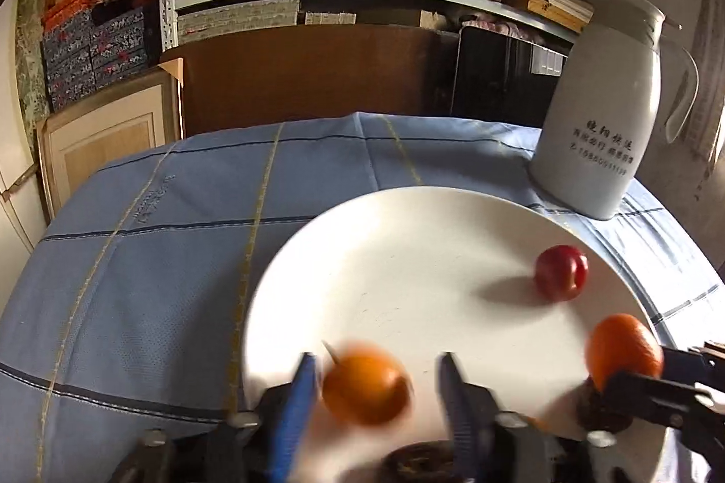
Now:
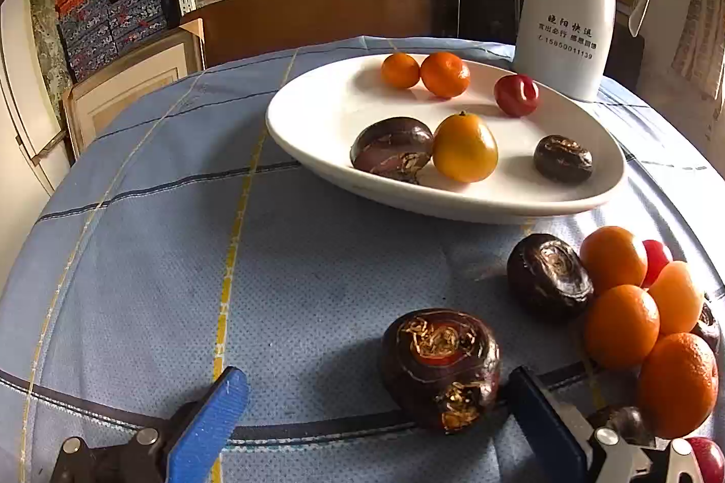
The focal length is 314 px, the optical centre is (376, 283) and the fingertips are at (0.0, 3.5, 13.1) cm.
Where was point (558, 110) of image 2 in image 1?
[598, 284]
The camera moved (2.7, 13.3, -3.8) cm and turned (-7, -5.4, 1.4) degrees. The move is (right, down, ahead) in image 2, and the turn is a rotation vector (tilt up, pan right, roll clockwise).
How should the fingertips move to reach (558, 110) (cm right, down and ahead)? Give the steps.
In image 1: (598, 284)
Lens distortion: too large to triangulate
Estimated depth ~ 21.6 cm
Right of the camera ~ 16.5 cm
Down from the camera ~ -15.6 cm
Offset = (right, down, depth) - fingertips = (16.5, -15.6, 21.6) - (0.0, 3.5, 13.1) = (16.5, -19.1, 8.5) cm
Between the fingers? no
